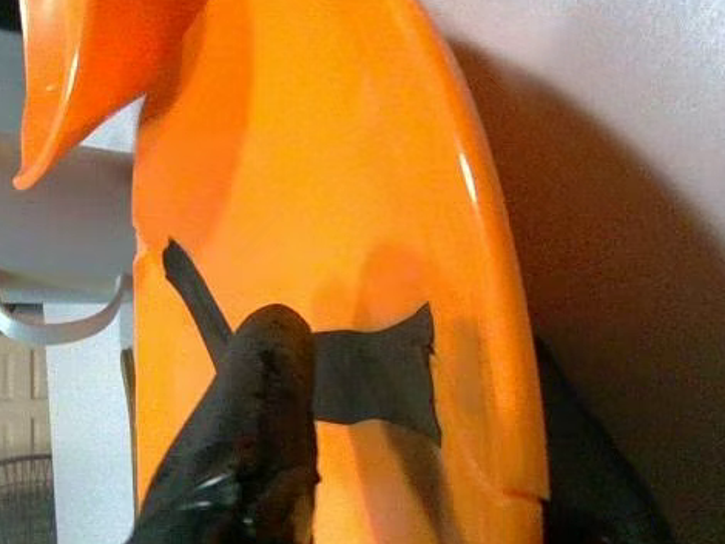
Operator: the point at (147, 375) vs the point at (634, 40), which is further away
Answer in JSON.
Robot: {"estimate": "point at (147, 375)"}
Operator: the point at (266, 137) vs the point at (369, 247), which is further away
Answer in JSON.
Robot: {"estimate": "point at (266, 137)"}
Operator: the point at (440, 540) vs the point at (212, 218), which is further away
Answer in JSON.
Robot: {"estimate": "point at (212, 218)"}
